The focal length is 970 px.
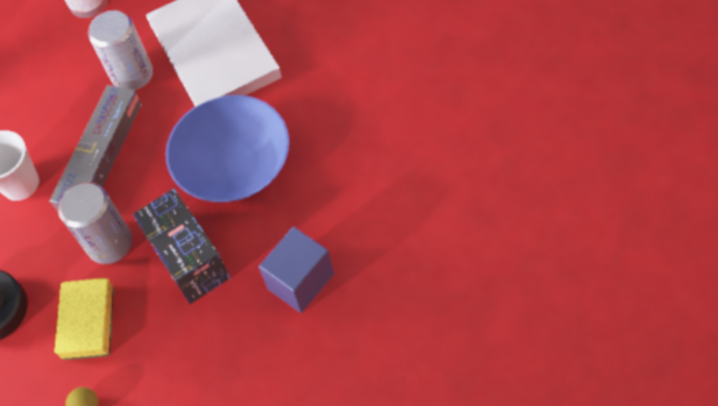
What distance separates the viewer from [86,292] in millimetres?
1278

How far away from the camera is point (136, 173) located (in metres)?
1.394

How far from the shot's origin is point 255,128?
1.399 meters

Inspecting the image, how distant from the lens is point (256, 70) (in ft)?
4.695

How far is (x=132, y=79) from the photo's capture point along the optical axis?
56.57 inches

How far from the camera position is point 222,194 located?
135.3cm

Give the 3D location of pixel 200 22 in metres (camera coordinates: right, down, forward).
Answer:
(-0.246, -0.281, 1.484)

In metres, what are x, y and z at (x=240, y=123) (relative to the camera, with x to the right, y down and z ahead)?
(-0.174, -0.117, 1.405)

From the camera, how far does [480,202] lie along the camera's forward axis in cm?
132.7

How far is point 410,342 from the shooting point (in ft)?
4.073

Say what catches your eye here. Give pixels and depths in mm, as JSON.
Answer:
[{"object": "box", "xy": [213, 44], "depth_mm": 1461}, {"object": "bowl", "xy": [226, 149], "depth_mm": 1397}, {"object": "sponge", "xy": [85, 319], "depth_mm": 1260}]
